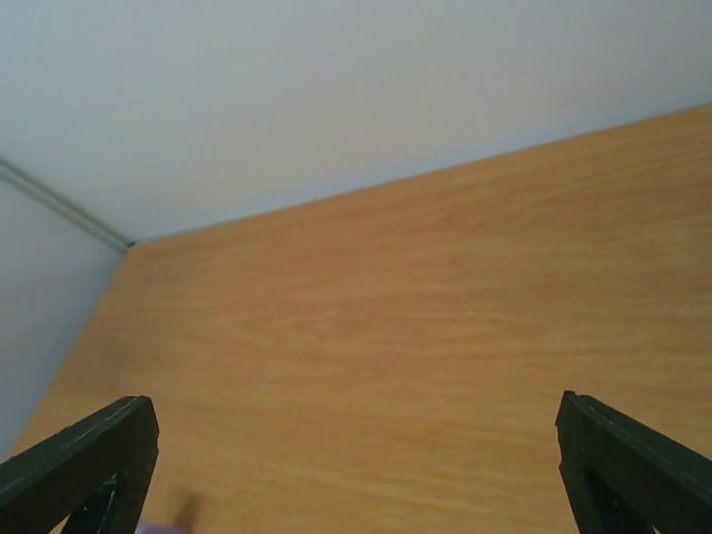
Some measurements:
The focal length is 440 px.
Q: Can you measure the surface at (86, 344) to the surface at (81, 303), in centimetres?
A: 13.8 cm
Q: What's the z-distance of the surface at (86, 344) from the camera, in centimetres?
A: 72.5 cm
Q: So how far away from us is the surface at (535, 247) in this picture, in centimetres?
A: 34.8 cm
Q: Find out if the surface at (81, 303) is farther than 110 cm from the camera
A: no
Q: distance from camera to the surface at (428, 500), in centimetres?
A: 28.8 cm
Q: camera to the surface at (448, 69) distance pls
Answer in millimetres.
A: 371 mm
